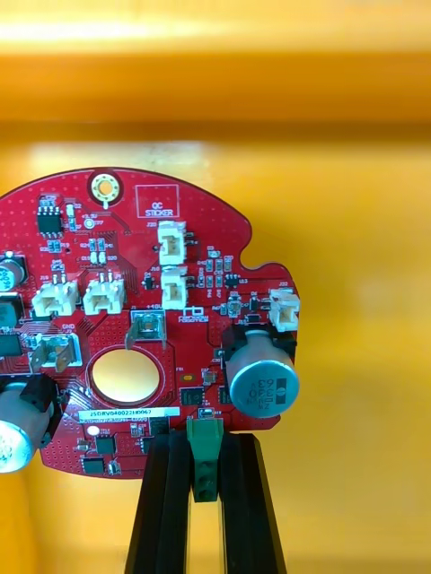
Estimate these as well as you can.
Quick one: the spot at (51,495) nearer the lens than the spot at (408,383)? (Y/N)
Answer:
N
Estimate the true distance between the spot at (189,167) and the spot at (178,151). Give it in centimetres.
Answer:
0.7 centimetres
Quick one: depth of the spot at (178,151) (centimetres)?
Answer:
13.3 centimetres
